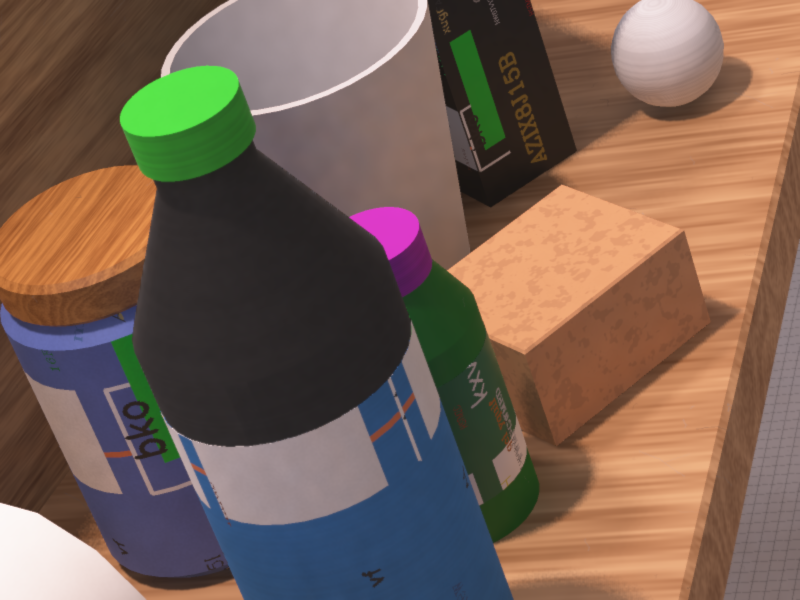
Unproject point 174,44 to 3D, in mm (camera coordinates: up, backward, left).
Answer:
(89, -926, 79)

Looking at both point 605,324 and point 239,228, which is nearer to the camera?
point 239,228

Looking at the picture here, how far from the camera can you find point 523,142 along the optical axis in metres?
0.928

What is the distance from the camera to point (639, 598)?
743 mm

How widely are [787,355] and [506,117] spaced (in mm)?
1498

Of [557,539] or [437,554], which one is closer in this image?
[437,554]

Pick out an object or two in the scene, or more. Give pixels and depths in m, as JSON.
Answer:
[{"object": "bottle", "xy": [292, 370], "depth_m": 0.638}]

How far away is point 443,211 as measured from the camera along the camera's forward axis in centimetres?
87.8

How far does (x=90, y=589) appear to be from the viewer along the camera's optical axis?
62.2cm

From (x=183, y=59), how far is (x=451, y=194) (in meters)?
0.100

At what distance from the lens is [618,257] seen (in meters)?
0.814

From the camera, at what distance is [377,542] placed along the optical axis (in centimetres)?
67.0

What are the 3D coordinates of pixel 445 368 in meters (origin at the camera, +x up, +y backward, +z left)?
(-0.019, -0.748, -0.013)

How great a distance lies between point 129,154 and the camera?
90.4 cm

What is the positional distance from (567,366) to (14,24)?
0.688 feet

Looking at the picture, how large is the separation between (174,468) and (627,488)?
0.134 m

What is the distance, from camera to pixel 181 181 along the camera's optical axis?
0.631m

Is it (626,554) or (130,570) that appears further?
(130,570)
